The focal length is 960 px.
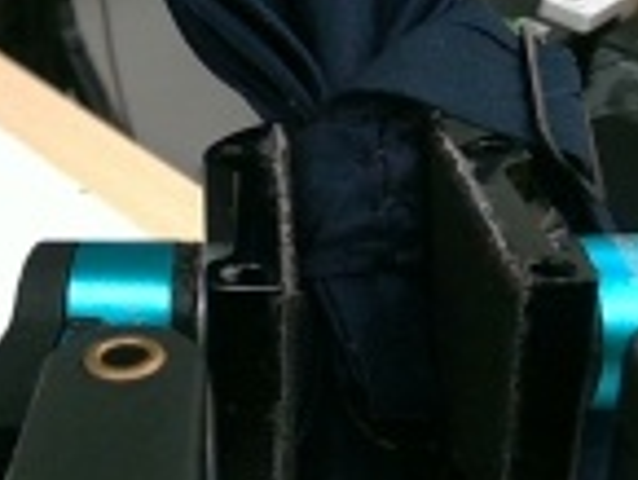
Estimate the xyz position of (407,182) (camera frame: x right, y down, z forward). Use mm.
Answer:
(9, -6, 99)

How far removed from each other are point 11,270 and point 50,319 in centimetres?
35.5

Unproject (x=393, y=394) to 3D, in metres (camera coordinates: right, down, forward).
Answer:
(0.007, 0.015, 0.096)

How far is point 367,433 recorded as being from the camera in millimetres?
95

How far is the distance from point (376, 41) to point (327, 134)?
0.011 metres

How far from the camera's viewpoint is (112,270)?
0.277 feet

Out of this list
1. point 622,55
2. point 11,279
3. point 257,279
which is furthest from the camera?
point 622,55

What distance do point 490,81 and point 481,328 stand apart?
0.094 feet

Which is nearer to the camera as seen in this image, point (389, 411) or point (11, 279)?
point (389, 411)

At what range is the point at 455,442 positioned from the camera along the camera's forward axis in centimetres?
9.3

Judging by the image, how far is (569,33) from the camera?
5.164ft

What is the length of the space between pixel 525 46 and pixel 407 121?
1.6 centimetres

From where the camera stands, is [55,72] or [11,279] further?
[55,72]

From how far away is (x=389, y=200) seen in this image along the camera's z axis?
98 millimetres

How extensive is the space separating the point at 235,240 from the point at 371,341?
1.9cm

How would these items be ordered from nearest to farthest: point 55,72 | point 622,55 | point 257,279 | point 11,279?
point 257,279, point 11,279, point 55,72, point 622,55

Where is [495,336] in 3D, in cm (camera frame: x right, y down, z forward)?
(1.5, 0.8, 8.2)

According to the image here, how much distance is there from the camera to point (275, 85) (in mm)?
98

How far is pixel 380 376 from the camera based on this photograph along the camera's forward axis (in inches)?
3.78

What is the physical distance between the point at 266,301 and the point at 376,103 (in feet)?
0.096

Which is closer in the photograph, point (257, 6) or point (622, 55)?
point (257, 6)

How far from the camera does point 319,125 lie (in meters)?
0.099

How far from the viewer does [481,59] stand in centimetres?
10.1
